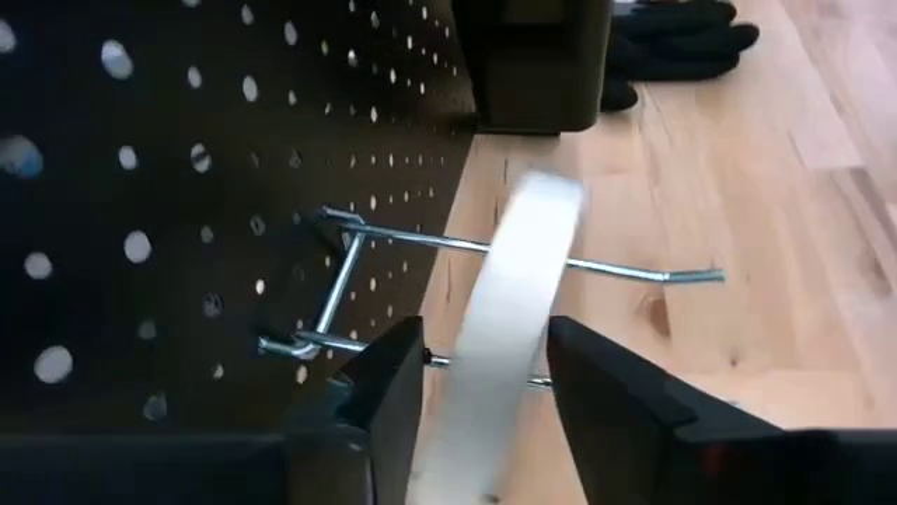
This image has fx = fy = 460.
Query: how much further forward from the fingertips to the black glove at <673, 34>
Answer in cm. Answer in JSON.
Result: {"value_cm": 29.4}
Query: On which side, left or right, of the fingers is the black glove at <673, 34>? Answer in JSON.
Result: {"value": "right"}
